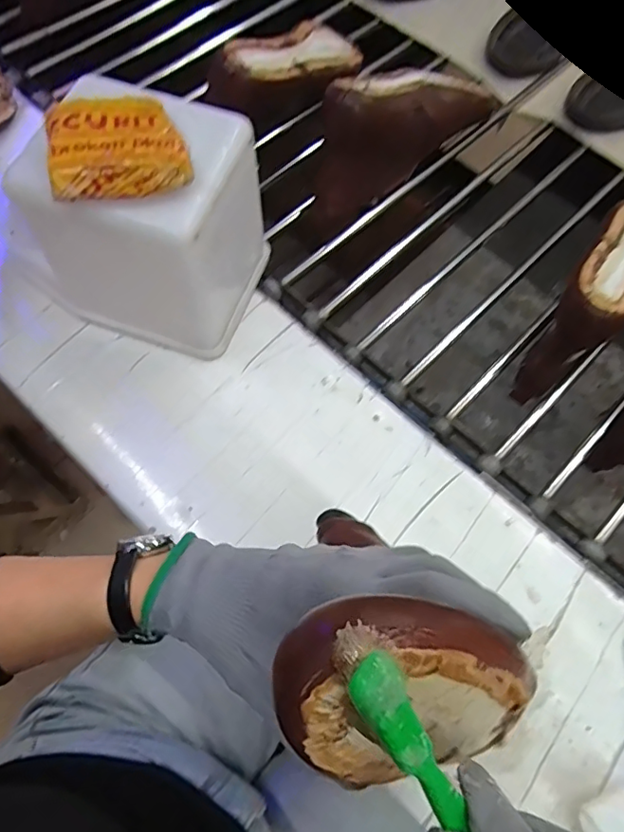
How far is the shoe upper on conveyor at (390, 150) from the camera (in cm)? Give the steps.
Endpoints: (316, 236), (495, 98)
Real size: about 26.0 cm
Apparent size = sqrt((495 - 316)^2 + (236 - 98)^2) = 226 px
Focal length: about 540 px
Depth = focal length * real size / apparent size = 540 * 26.0 / 226 = 62.1 cm
